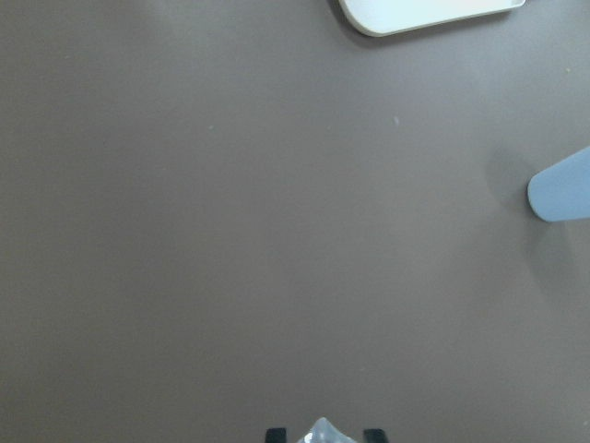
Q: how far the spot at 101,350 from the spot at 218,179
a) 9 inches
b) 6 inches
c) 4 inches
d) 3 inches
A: b)
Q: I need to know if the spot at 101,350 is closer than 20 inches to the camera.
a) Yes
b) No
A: a)
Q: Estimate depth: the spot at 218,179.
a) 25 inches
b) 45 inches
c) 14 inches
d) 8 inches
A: c)
